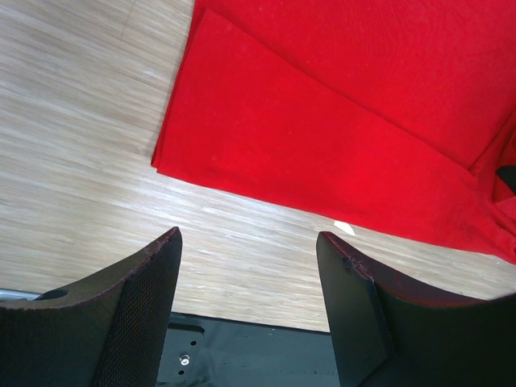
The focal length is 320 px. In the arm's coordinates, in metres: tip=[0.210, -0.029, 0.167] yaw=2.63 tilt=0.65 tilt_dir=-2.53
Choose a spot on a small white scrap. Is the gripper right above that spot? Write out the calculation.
Small white scrap: pixel (344, 226)
Where the gripper would land: (200, 167)
Gap right in the image: about 0.162 m
Gap up in the image: about -0.081 m
Image right, in the arm's axes = (cos(yaw), sin(yaw)) = (cos(2.63), sin(2.63)) = (-0.872, 0.490)
Image up, in the arm's axes = (-sin(yaw), cos(yaw)) = (-0.490, -0.872)
Move = gap right * image right + gap up * image up = 0.162 * (-0.872, 0.490) + (-0.081) * (-0.490, -0.872) = (-0.102, 0.150) m
Target = tip + move = (0.210, -0.029) + (-0.102, 0.150) = (0.108, 0.121) m
Distance to move = sqrt((-0.102)^2 + 0.150^2) = 0.181 m
Lined up (within 0.02 m)? 0.181 >= 0.02, so no
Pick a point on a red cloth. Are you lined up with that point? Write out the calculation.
Red cloth: pixel (359, 112)
Where the gripper would land: (200, 167)
Gap right in the image: about 0.163 m
Gap up in the image: about 0.047 m
Image right, in the arm's axes = (cos(yaw), sin(yaw)) = (cos(2.63), sin(2.63)) = (-0.872, 0.490)
Image up, in the arm's axes = (-sin(yaw), cos(yaw)) = (-0.490, -0.872)
Move = gap right * image right + gap up * image up = 0.163 * (-0.872, 0.490) + 0.047 * (-0.490, -0.872) = (-0.165, 0.039) m
Target = tip + move = (0.210, -0.029) + (-0.165, 0.039) = (0.045, 0.010) m
Distance to move = sqrt((-0.165)^2 + 0.039^2) = 0.170 m
Lined up (within 0.02 m)? 0.170 >= 0.02, so no
